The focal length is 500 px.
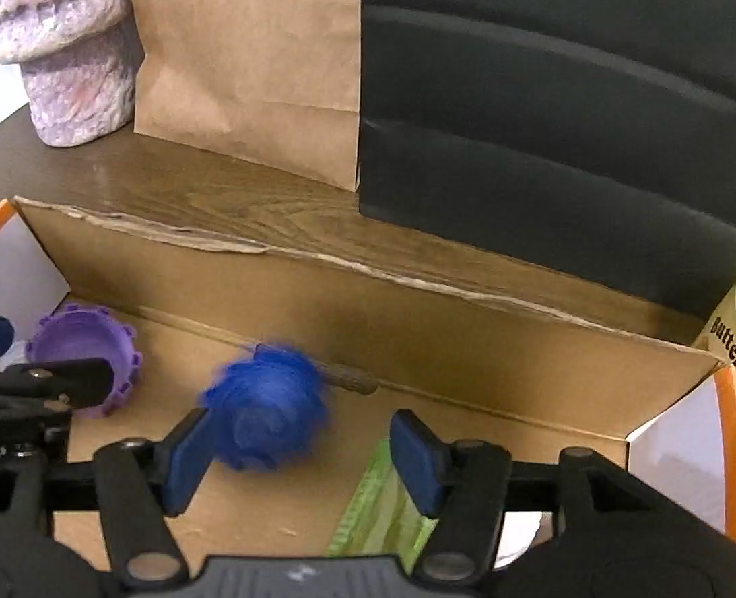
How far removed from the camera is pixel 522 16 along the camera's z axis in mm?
192

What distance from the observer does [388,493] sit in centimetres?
16.6

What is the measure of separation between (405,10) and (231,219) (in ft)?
0.530

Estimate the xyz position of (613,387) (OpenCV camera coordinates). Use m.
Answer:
(0.098, 0.034, 0.181)

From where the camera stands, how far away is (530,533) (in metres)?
0.154

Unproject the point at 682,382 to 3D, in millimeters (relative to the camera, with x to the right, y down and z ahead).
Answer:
(124, 32, 167)

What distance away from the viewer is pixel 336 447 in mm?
203

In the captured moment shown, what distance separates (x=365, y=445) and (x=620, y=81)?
0.198 metres

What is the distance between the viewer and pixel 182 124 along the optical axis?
341 millimetres

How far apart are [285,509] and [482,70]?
8.37 inches

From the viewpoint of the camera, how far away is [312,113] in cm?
29.2

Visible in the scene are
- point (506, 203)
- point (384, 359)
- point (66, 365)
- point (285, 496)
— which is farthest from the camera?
point (506, 203)

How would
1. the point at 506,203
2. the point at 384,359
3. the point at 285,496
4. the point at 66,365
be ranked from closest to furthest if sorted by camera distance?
the point at 66,365 < the point at 285,496 < the point at 384,359 < the point at 506,203

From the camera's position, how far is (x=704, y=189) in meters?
0.207

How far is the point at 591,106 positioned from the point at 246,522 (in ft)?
0.776

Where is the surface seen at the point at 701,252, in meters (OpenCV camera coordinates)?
(0.184, -0.025, 0.230)

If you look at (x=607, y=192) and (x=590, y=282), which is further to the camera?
(x=590, y=282)

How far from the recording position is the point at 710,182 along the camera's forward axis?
0.203 m

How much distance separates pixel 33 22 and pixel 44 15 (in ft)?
0.033

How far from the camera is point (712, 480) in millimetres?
135

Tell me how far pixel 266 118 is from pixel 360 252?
0.365 feet

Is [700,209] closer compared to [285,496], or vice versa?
[285,496]

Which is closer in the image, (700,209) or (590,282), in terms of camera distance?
(700,209)
